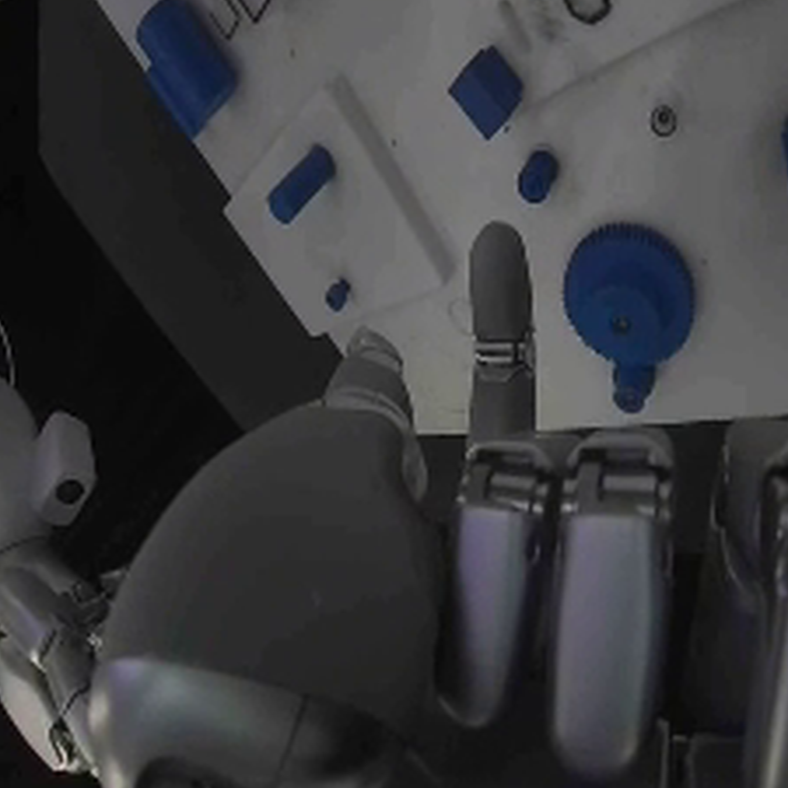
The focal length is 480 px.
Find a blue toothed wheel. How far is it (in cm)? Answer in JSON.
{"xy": [628, 288], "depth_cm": 18.2}
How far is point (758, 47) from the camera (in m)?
0.116
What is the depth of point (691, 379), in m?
0.213
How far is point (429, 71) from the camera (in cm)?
18.8
